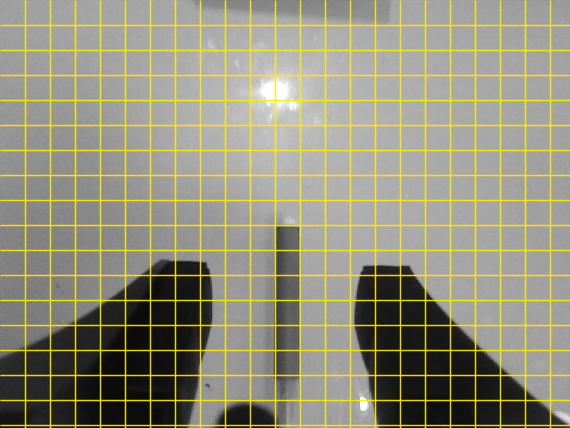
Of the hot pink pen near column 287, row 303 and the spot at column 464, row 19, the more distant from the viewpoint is the spot at column 464, row 19.
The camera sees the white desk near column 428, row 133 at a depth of 11.8 inches.
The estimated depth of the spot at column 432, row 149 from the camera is 11.6 inches.
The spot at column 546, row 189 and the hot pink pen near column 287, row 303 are 7.2 inches apart.
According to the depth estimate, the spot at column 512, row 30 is 12.4 inches from the camera.
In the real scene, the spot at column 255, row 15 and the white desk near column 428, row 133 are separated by 6.2 inches, point to point.
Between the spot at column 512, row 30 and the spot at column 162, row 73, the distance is 10.1 inches.
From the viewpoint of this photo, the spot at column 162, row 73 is 12.8 inches away.
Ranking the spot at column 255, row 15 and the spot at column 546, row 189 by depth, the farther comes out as the spot at column 255, row 15.
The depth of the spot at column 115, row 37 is 13.3 inches.
